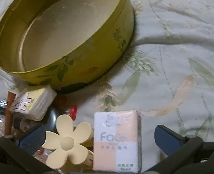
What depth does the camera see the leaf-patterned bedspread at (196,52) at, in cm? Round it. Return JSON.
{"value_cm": 23}

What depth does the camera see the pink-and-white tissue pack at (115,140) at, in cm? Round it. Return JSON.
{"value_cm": 19}

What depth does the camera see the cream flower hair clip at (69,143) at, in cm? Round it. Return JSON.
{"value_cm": 20}

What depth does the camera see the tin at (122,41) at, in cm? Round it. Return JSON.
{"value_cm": 25}

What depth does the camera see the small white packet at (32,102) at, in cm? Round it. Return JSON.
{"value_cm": 21}

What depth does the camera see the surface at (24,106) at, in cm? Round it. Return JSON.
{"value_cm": 22}

